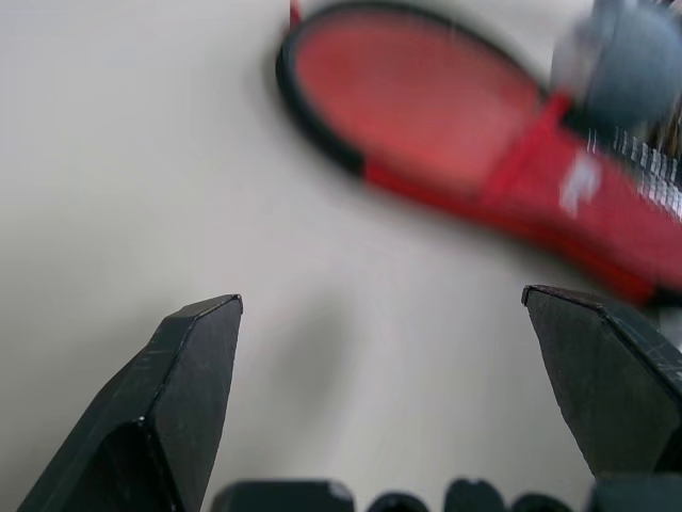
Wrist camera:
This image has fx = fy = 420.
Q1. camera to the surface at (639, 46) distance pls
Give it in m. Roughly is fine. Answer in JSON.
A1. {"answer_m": 0.24}

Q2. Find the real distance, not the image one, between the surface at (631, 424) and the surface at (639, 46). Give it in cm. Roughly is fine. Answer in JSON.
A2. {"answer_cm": 26}

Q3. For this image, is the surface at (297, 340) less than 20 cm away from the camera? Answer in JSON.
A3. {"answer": true}

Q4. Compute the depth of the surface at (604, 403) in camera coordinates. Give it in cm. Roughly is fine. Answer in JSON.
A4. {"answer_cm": 7}

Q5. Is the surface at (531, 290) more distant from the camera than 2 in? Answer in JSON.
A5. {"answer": true}

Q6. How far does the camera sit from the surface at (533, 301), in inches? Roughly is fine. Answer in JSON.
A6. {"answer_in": 4}

